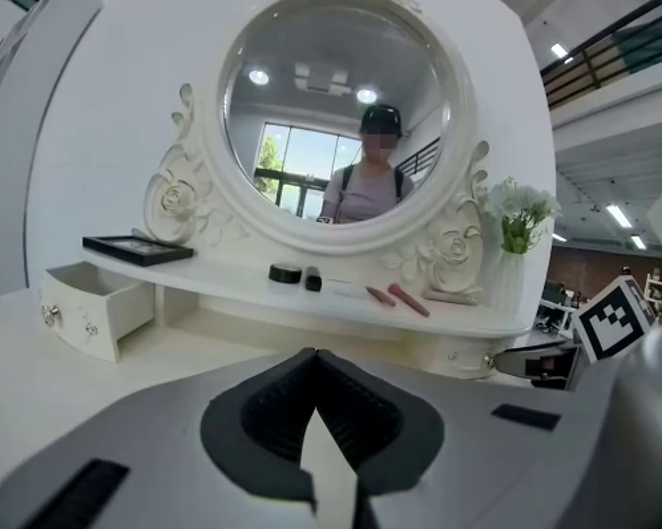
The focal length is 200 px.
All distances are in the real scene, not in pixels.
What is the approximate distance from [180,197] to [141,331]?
217 millimetres

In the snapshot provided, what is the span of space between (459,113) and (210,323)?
1.919 ft

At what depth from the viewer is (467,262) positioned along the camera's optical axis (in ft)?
1.156

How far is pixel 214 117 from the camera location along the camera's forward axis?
0.257 m

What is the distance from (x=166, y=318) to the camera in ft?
0.745

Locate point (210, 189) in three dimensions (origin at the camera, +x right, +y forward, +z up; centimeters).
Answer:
(-20.2, 28.9, 12.6)

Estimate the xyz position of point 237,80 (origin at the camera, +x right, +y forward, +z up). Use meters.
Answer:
(-0.175, 0.274, 0.357)

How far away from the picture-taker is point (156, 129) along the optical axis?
25.3cm

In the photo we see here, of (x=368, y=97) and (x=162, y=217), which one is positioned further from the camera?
(x=368, y=97)

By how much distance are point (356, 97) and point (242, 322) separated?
1.522ft

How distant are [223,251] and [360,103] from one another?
0.377 metres

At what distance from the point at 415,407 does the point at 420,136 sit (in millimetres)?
427

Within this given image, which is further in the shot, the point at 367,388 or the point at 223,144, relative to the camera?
the point at 223,144

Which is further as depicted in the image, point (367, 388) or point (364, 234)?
point (364, 234)

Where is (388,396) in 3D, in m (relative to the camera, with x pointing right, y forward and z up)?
(0.022, 0.067, -0.049)

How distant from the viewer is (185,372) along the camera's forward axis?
0.171 meters

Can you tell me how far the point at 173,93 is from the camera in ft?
0.792

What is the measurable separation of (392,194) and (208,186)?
319 millimetres

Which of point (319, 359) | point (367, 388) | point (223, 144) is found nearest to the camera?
point (367, 388)

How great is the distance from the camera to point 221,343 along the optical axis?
0.794 feet

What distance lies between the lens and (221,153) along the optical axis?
0.271 metres

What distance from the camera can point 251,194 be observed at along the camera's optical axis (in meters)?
0.290

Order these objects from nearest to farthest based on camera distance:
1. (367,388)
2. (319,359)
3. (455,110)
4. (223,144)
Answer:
1. (367,388)
2. (319,359)
3. (223,144)
4. (455,110)
